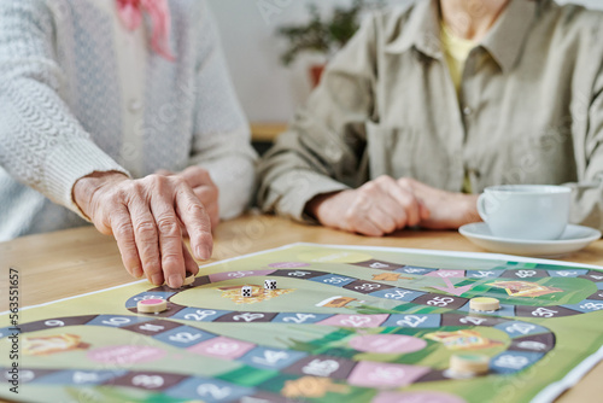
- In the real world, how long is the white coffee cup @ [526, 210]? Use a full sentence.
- Measured along its longest side, the white coffee cup @ [526, 210] is about 10.8 centimeters.
